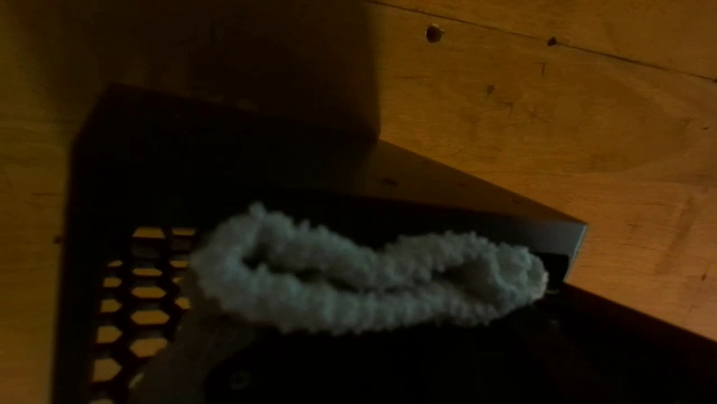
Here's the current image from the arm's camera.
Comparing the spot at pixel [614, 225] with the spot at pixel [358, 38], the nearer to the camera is the spot at pixel [358, 38].
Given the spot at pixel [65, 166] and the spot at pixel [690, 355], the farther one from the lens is the spot at pixel [65, 166].
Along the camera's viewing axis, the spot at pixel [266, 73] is 8.1 inches out.
